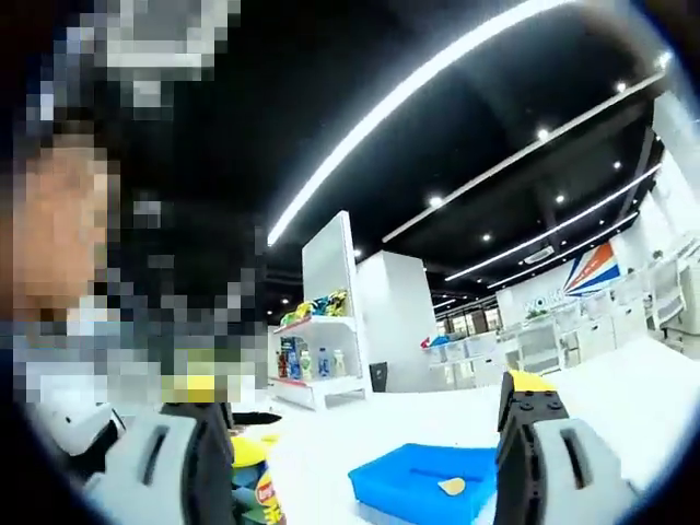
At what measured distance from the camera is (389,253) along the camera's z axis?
3.596 m

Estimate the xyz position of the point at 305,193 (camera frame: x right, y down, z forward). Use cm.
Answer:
(-55.4, -68.3, 213.1)

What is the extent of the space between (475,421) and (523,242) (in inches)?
193.20

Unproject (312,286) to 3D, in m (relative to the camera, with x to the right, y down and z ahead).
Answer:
(-0.432, 0.197, 1.947)

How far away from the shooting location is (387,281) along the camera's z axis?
126.35 inches

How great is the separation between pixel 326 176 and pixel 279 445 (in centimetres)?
199.9

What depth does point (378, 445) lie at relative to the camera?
20.28 inches

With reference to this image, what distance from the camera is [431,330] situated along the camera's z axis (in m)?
3.320

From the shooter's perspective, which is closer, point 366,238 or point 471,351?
point 471,351

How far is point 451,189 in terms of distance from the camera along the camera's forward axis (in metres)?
2.807

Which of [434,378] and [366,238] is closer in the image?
[434,378]

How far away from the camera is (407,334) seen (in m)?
2.955

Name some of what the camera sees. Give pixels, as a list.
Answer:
- container [254,483]
- chip [448,485]
- blue box [418,492]

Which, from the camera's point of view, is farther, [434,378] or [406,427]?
[434,378]

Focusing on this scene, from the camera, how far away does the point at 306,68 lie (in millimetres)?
1326

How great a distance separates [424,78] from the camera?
1171 millimetres

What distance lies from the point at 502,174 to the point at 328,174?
2.352m

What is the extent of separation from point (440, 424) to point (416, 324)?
2651mm
